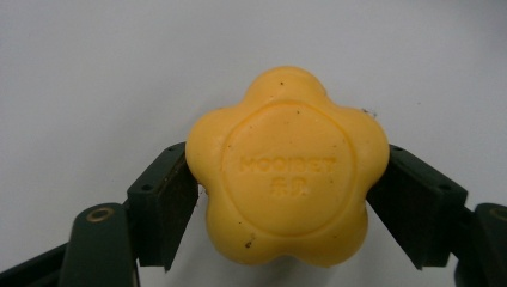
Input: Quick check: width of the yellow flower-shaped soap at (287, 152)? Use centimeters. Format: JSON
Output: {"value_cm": 5.6}
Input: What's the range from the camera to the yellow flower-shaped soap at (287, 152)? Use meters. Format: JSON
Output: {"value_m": 0.069}
